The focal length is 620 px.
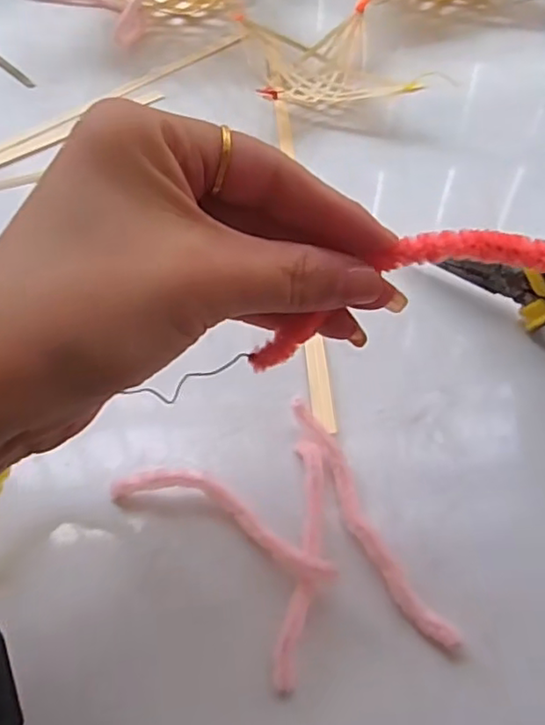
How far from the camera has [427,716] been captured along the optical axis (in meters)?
0.207

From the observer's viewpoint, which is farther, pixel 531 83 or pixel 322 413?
pixel 531 83

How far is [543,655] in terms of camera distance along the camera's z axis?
21.4cm

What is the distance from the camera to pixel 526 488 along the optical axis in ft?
0.806

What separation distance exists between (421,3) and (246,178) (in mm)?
440

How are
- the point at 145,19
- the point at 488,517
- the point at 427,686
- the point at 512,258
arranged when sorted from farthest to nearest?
1. the point at 145,19
2. the point at 488,517
3. the point at 427,686
4. the point at 512,258

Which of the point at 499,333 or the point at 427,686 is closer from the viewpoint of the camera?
the point at 427,686

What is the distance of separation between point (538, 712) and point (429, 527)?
59 mm

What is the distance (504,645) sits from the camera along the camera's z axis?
21.6 cm

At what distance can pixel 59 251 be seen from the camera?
0.132 metres

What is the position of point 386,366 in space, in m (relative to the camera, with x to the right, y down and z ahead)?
(0.050, 0.000, 0.279)

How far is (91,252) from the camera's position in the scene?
133 mm

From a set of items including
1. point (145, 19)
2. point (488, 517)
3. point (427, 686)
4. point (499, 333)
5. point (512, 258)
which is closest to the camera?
point (512, 258)

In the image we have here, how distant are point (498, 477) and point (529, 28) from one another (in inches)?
16.01

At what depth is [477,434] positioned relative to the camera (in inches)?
10.17

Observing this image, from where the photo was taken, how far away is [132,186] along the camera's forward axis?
13.8cm

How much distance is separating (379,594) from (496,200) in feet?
0.729

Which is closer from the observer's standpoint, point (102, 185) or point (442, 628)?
point (102, 185)

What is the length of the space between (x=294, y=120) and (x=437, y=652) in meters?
0.317

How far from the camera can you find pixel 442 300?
0.300 metres

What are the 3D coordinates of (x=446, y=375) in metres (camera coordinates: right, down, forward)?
(0.076, 0.003, 0.277)

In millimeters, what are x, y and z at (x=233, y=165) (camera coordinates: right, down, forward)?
(-10, -50, 150)

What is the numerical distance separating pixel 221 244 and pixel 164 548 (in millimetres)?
130
